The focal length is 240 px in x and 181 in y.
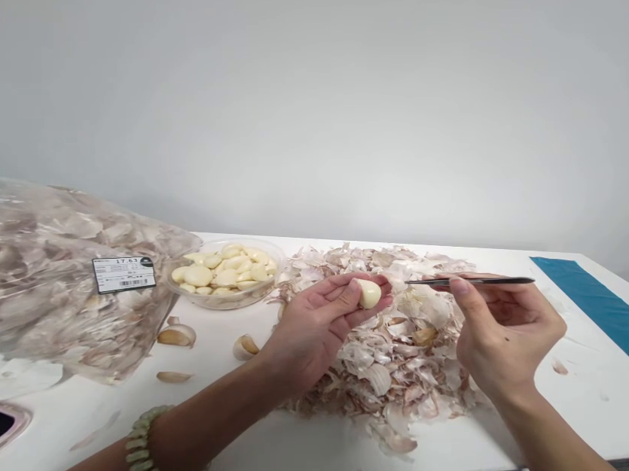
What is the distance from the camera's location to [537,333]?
0.13 meters

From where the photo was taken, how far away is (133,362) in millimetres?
278

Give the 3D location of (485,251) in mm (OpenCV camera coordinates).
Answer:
(377, 48, 463)

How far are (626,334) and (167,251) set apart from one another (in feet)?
2.21

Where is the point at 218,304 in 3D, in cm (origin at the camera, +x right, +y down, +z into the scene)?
(-11.1, 11.0, 31.7)

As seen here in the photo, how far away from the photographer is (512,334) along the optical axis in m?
0.14

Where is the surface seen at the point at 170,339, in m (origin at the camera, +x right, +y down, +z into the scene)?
(-0.149, 0.149, 0.292)

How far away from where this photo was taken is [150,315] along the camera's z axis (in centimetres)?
29.0

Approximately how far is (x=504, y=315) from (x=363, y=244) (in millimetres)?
324

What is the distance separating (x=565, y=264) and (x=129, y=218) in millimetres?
786

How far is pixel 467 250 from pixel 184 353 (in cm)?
51.0

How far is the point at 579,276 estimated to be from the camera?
1.307 feet

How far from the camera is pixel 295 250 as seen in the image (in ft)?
1.46

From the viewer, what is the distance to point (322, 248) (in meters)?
0.47

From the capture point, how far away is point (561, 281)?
1.269ft

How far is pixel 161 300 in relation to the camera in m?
0.31
